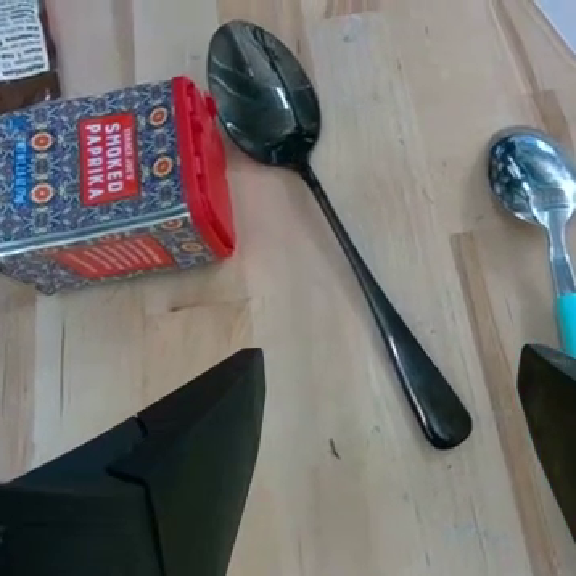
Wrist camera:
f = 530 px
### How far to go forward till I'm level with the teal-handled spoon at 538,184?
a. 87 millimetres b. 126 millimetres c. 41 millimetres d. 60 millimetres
b. 126 millimetres

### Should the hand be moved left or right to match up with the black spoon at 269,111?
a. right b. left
b. left

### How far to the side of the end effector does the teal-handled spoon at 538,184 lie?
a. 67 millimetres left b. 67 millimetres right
b. 67 millimetres right

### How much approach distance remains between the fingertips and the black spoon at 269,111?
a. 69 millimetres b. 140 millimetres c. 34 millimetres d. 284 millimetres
b. 140 millimetres

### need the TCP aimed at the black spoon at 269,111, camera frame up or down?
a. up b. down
a. up

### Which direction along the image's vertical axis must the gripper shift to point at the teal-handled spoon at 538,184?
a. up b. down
a. up

